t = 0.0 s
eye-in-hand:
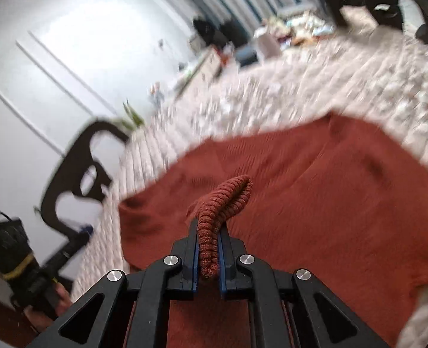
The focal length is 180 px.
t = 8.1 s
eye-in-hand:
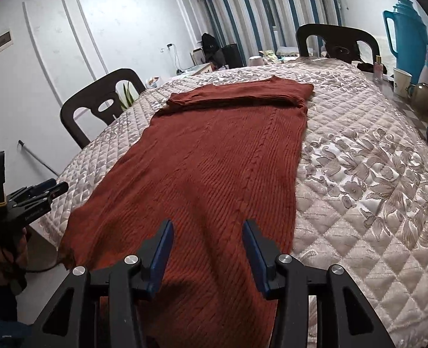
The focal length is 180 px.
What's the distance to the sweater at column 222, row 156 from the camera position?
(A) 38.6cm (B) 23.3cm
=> (B)
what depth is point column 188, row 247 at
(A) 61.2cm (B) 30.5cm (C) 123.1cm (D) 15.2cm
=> (D)
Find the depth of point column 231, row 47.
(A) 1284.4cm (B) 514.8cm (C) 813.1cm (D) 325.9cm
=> (D)
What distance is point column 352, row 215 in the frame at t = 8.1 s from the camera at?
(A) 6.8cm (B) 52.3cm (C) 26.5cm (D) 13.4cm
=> (D)
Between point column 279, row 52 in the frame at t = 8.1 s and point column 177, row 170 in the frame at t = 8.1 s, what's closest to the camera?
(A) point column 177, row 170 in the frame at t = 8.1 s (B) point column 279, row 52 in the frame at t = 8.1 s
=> (A)
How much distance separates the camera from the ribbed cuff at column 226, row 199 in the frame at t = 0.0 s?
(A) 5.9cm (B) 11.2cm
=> (B)
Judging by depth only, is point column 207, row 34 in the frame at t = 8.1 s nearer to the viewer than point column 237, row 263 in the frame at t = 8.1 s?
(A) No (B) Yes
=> (A)
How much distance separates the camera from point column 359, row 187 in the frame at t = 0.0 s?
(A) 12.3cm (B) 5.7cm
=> (A)
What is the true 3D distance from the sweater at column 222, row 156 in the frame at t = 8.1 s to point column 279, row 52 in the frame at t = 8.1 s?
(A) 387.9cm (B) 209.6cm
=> (A)
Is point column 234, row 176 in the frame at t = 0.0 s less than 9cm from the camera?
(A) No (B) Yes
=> (A)
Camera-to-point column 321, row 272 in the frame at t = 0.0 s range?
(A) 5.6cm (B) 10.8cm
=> (B)
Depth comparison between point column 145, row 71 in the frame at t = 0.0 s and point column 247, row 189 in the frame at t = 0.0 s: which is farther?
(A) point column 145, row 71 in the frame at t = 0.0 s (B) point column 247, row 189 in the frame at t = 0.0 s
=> (A)
